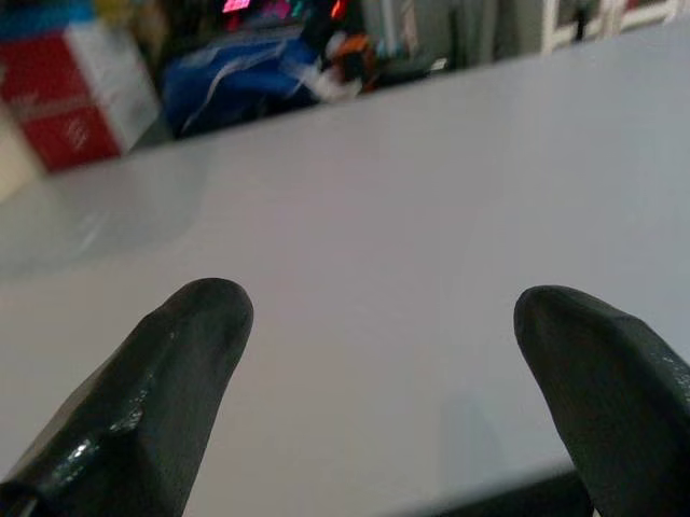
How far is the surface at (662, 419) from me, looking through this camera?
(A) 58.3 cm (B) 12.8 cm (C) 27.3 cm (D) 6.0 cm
D
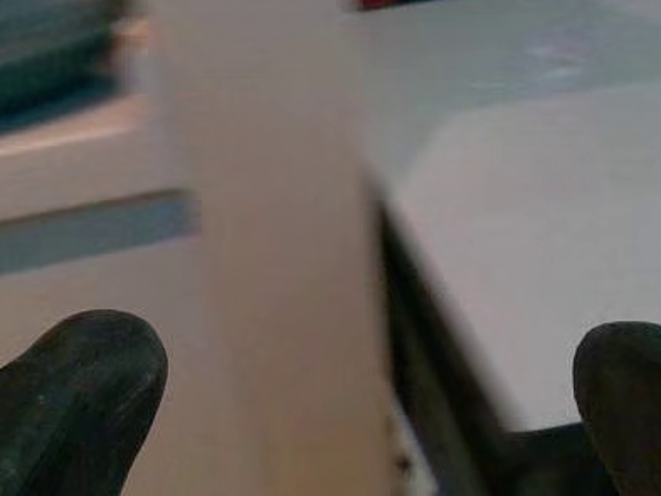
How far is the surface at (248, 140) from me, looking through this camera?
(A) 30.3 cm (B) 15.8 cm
A
